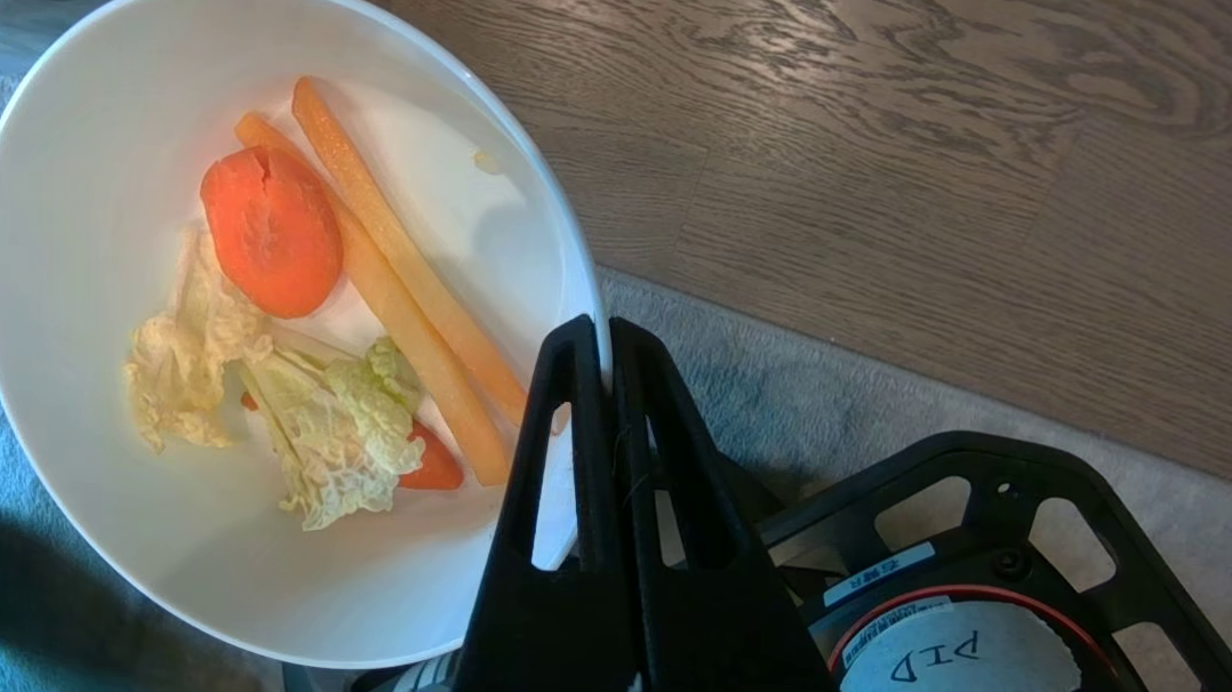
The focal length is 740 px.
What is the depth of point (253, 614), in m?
0.146
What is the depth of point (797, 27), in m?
0.670
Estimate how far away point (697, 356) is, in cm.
77.2
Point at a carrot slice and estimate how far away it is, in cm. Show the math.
Location: (269, 208)
Edges: (249, 148), (298, 316)
Apparent size = sqrt((298 - 249)^2 + (316 - 148)^2) = 175 px
True size: about 3.5 cm
Distance = focal length * true size / apparent size = 740 * 3.5 / 175 = 14.8 cm
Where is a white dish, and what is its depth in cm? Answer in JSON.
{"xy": [344, 596], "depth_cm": 15.1}
